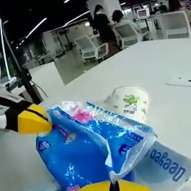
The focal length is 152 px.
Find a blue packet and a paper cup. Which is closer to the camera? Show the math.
Blue packet: at (89, 146), depth: about 15.0 cm
Paper cup: at (130, 101), depth: about 24.0 cm
Depths: 15.0 < 24.0
Answer: blue packet
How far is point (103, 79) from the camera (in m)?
0.54
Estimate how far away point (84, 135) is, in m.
0.16
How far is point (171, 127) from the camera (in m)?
0.24
